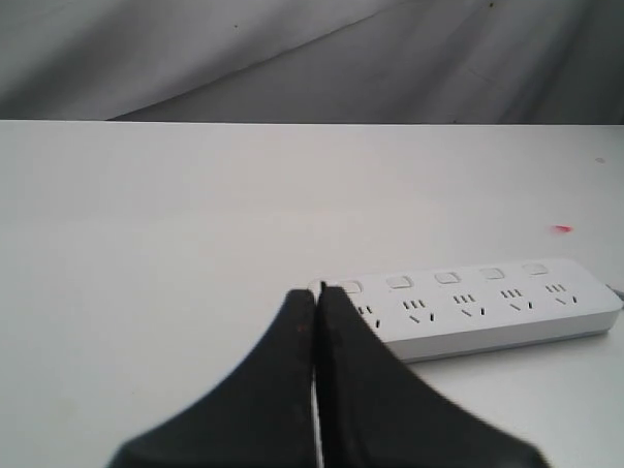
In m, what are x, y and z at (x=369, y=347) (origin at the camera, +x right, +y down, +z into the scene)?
(0.010, 0.019, 0.088)

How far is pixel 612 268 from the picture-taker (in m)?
0.50

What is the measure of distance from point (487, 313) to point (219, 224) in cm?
25.2

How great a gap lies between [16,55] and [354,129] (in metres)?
0.60

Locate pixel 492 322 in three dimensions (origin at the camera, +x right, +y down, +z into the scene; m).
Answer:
(0.124, 0.061, 0.356)

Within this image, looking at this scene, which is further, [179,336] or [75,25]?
[75,25]

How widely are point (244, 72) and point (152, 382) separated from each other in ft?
2.65

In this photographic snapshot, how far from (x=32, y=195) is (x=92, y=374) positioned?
0.821ft

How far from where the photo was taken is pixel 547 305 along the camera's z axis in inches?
14.91

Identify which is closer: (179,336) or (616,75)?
(179,336)

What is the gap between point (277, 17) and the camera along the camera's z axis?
97.5cm

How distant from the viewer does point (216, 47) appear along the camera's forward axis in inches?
38.11

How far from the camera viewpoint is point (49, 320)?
0.36m

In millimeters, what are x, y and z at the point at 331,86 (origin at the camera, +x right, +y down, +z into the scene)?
(42, -325, 1104)

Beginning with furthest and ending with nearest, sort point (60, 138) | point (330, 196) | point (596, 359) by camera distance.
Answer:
point (60, 138) → point (330, 196) → point (596, 359)

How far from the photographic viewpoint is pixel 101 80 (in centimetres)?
93.0

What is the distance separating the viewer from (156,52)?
935mm

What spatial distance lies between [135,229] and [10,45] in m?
0.60

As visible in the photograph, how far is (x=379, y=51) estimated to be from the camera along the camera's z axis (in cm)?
109.5

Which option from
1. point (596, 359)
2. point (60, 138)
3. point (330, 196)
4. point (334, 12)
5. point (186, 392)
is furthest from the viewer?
point (334, 12)

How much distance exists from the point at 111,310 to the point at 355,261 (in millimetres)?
203

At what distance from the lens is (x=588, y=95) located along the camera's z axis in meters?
1.35

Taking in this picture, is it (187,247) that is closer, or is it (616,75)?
(187,247)
